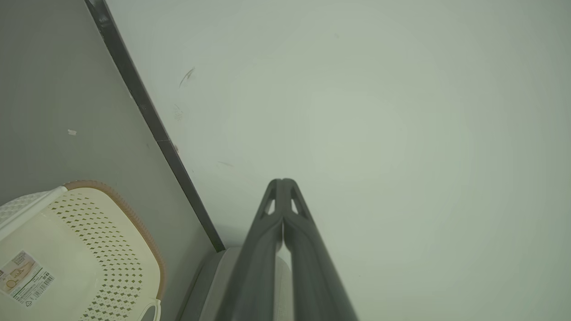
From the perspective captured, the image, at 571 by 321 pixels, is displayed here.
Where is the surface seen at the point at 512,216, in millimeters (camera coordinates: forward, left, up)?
(616, -667, -166)

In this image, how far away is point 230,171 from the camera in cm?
67.1

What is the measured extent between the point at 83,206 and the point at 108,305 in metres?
0.211

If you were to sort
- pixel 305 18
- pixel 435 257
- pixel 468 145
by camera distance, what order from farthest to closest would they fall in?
pixel 435 257 > pixel 468 145 > pixel 305 18

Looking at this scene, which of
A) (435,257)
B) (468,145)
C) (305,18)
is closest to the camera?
(305,18)

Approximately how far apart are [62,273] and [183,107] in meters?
0.415

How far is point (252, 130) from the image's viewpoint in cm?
58.3

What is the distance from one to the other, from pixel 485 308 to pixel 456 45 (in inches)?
43.57

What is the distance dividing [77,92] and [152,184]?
27.9cm

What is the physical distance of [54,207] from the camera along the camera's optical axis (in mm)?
343

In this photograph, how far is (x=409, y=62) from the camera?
1.457 feet

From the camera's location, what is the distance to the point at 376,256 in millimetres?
812

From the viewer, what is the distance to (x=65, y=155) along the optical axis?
1.259 feet

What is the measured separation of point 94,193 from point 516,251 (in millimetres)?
1154

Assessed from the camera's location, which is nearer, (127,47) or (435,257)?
(127,47)

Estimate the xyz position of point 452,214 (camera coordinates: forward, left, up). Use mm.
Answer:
(643, -496, -161)

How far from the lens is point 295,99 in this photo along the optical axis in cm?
52.1

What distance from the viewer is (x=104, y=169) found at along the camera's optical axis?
18.22 inches

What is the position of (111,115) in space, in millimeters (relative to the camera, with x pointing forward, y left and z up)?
(478, 393, 102)

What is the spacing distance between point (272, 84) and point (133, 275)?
499 millimetres

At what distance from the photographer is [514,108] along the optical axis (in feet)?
1.496

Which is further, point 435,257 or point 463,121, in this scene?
point 435,257
